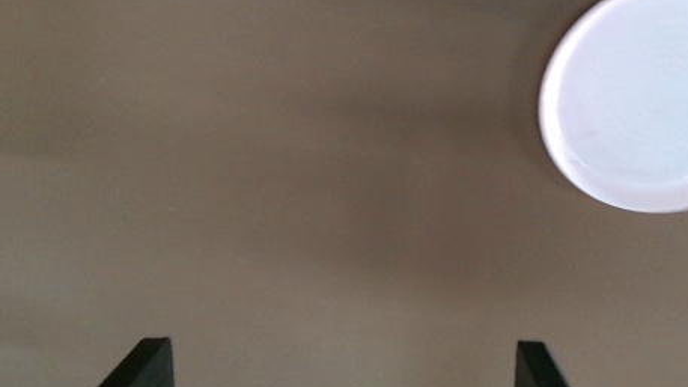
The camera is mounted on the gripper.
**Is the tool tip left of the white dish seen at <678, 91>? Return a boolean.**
true

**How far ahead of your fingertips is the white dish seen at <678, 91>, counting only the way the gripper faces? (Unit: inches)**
10.9 in

